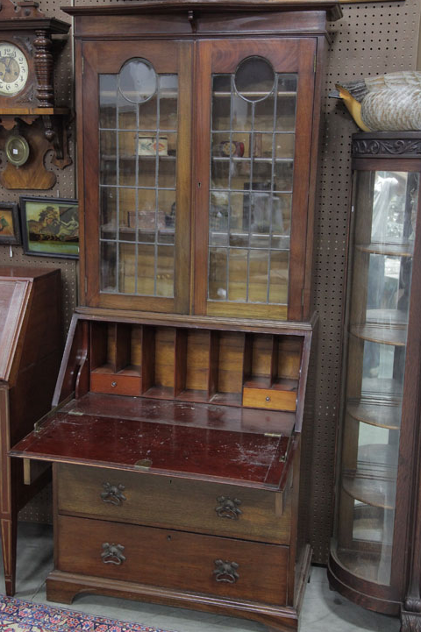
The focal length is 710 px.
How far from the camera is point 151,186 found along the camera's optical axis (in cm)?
287

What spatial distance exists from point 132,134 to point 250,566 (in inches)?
69.7

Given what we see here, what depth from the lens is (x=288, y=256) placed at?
2.78 m

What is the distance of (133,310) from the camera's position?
2.95 m

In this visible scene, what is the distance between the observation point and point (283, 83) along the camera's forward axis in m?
2.67

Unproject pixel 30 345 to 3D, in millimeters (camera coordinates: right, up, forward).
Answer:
(-777, -129, 3036)

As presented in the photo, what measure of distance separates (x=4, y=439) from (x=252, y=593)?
1.17 meters

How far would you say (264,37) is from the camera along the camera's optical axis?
2650mm

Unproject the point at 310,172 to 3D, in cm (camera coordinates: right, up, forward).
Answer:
(38, 55, 270)

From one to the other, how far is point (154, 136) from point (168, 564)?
171cm

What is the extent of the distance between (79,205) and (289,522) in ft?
5.00

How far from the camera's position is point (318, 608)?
9.88ft

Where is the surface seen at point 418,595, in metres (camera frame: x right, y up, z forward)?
(0.80, -1.08, 2.73)

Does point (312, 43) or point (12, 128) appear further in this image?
point (12, 128)

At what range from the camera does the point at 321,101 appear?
2762 mm

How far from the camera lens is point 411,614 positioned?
2.72 m

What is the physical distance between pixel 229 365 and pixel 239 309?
1.13ft

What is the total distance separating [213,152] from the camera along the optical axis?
278cm

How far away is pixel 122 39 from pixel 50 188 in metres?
0.85

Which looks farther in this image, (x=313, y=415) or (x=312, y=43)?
(x=313, y=415)
